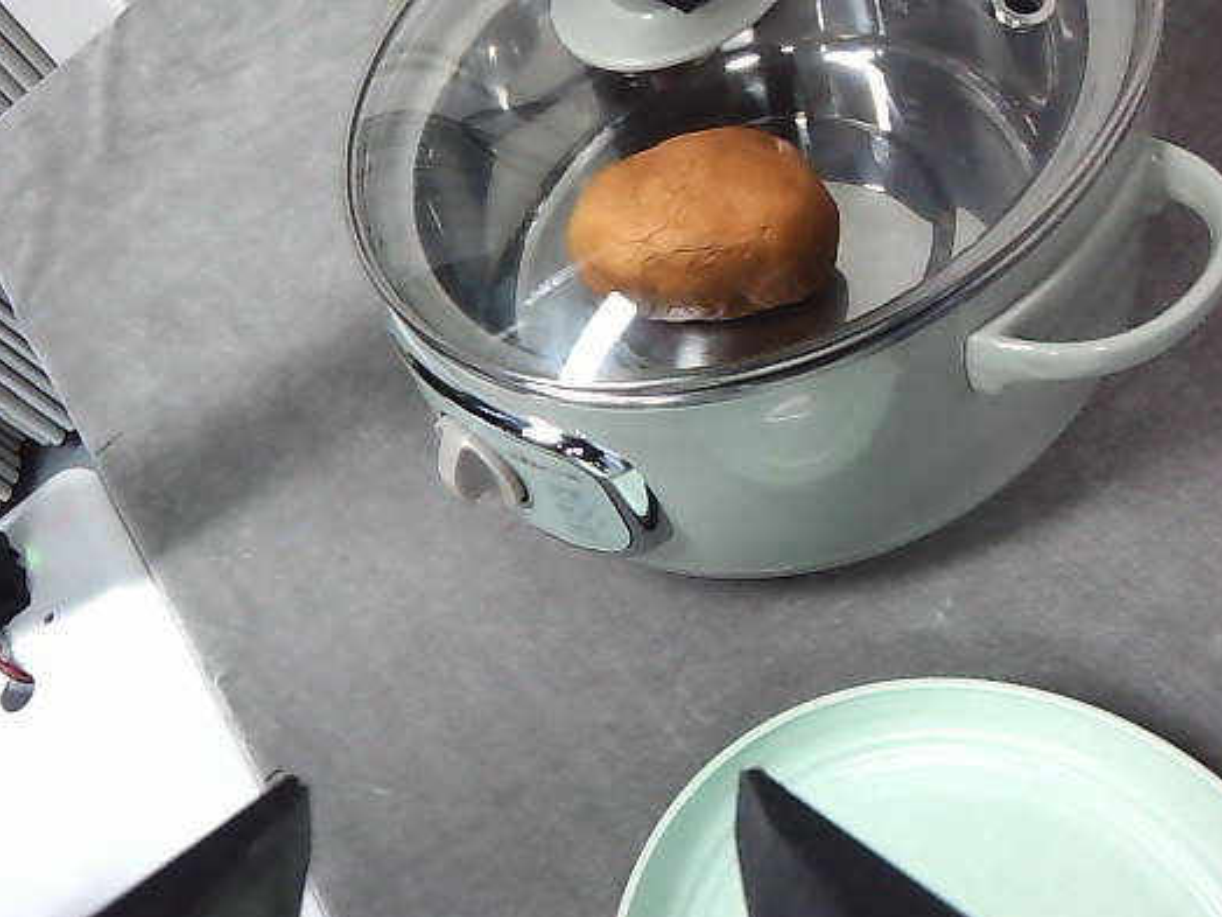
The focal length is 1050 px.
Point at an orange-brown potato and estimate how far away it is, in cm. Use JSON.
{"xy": [707, 222], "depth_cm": 34.2}
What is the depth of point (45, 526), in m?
0.55
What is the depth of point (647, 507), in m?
0.33
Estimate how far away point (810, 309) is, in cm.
38.3
